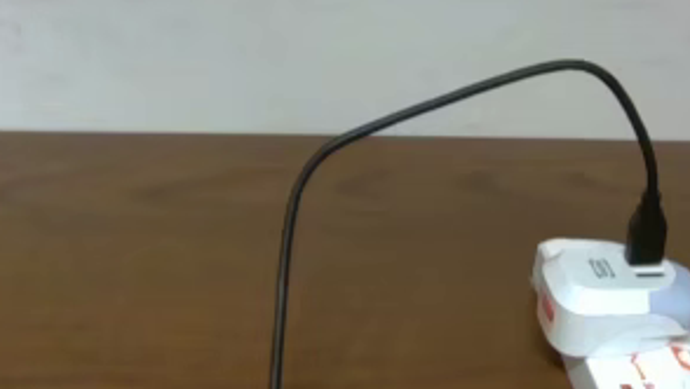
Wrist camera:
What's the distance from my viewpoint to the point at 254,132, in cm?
63.6 centimetres.
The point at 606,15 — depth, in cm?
59.5 centimetres.
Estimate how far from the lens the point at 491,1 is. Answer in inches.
23.2 inches.
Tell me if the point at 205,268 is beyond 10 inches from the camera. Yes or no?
Yes.
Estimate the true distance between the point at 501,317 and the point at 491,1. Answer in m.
0.290 metres.
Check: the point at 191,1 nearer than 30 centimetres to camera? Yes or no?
No.
